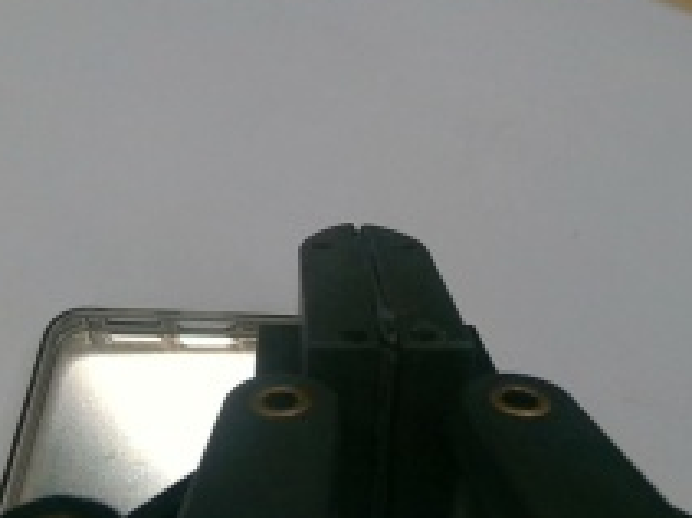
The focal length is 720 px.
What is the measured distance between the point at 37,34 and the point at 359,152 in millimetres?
136

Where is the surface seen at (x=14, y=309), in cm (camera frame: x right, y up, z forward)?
(-9.0, -1.4, 18.8)

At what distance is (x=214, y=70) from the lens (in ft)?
0.86

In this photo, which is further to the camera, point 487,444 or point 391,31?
point 391,31

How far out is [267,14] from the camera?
0.946ft

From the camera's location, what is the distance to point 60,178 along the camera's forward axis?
0.22 meters

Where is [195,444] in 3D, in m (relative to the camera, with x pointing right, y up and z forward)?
(-0.037, -0.045, 0.171)

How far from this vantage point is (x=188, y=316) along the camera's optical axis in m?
0.19

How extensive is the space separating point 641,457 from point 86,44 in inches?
9.12

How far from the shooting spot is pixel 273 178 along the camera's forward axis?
23.0cm

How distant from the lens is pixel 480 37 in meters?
0.29

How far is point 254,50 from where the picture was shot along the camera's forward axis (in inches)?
10.73

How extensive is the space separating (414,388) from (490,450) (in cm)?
1.3

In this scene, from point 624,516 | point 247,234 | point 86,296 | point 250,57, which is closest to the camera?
point 624,516

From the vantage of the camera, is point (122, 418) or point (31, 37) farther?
point (31, 37)

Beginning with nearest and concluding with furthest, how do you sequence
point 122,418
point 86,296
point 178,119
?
point 122,418
point 86,296
point 178,119

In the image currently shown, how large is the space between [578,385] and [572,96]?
0.13 metres

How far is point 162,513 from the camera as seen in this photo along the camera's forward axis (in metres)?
0.06

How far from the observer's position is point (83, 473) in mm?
163

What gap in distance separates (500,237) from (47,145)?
0.490 feet

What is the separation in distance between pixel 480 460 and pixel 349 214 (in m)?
0.16

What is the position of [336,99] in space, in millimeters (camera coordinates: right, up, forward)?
(-4, 58, 259)

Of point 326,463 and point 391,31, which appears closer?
point 326,463
